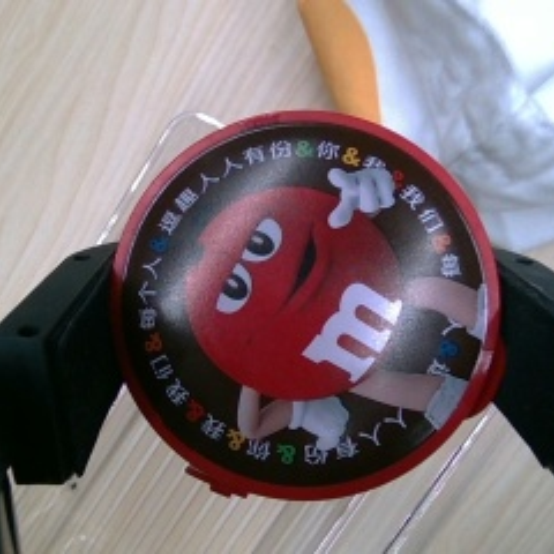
1. With the gripper opened to 0.02 m, will the red cartoon-printed lid fit between the fingers? (yes/no)
No.
2. What is the depth value of the red cartoon-printed lid?
0.080 m.
